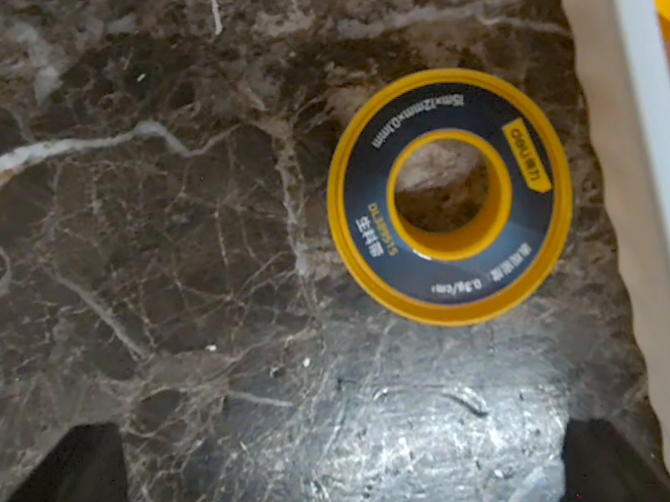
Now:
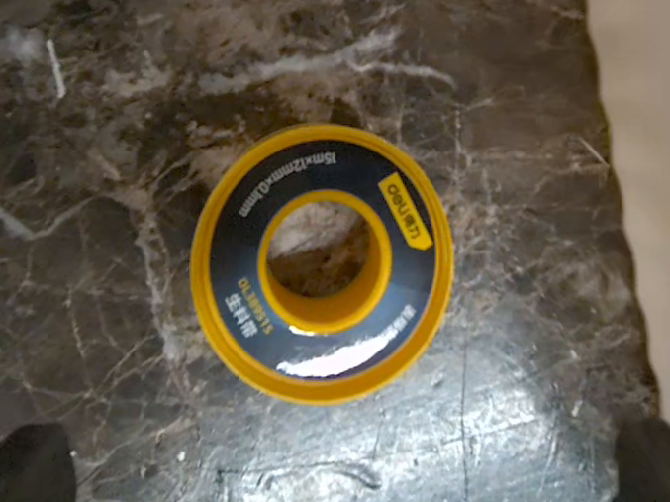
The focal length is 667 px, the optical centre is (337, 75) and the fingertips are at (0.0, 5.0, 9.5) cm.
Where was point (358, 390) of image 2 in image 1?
[473, 316]
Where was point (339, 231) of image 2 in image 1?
[460, 173]
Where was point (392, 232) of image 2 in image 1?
[513, 173]
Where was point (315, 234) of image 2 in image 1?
[437, 174]
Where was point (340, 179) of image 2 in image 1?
[467, 120]
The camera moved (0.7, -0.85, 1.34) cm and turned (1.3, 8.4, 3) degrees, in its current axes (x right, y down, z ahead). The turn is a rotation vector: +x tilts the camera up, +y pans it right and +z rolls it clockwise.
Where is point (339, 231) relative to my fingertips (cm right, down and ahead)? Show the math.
Same point in image 1: (460, 173)
Lens distortion: small, but non-square pixels can throw off triangulation
Depth by eye ≈ 15.9 cm
Right of the camera ≈ 0.1 cm
Down from the camera ≈ 3.5 cm
From the fingertips = (right, down, depth) − fingertips = (0.1, 3.5, 15.9) − (0.0, 5.0, 9.5) = (0.1, -1.5, 6.4) cm
Would closing now pinch that exact spot? no
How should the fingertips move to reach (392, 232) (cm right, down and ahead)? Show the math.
Same point in image 1: (513, 173)
Lens distortion: small, but non-square pixels can throw off triangulation
Depth by eye ≈ 14.5 cm
Right of the camera ≈ 1.2 cm
Down from the camera ≈ 3.2 cm
From the fingertips = (right, down, depth) − fingertips = (1.2, 3.2, 14.5) − (0.0, 5.0, 9.5) = (1.2, -1.8, 5.0) cm
Would closing now pinch that exact spot? no
